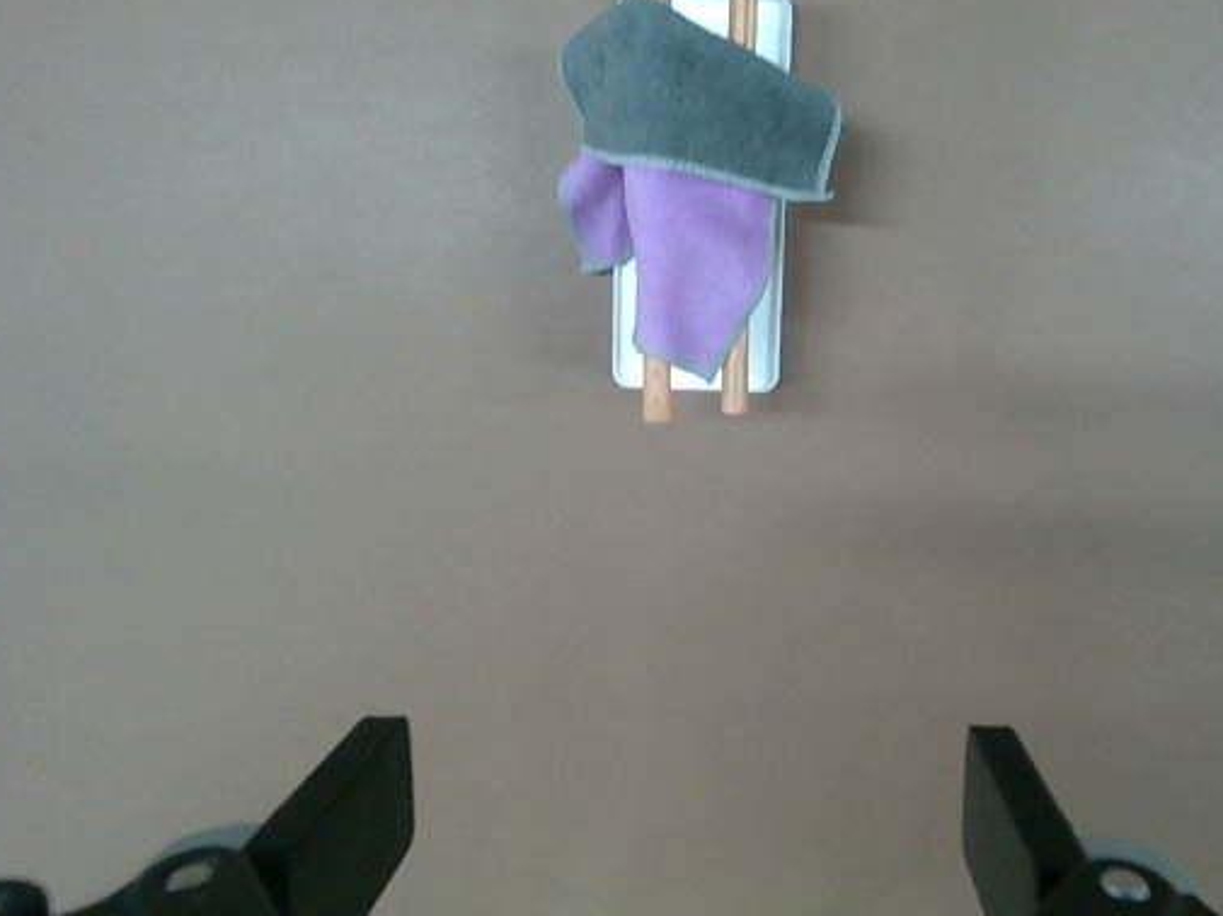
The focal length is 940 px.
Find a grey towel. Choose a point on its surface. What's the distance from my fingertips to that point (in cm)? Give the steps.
Where the fingertips would meet: pixel (692, 777), depth ≈ 16.4 cm
Grey towel: pixel (672, 95), depth ≈ 45.0 cm
Ahead = object depth − fingertip depth = 45.0 − 16.4 = 28.6 cm
Right of the fingertips ≈ -2.8 cm
Down from the fingertips ≈ -21.9 cm
Distance = √(ahead² + right² + down²) = √(28.6² + (-2.8)² + (-21.9)²) = 36.1 cm
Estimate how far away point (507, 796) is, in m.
0.657
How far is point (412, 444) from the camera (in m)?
0.617
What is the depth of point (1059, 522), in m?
0.618
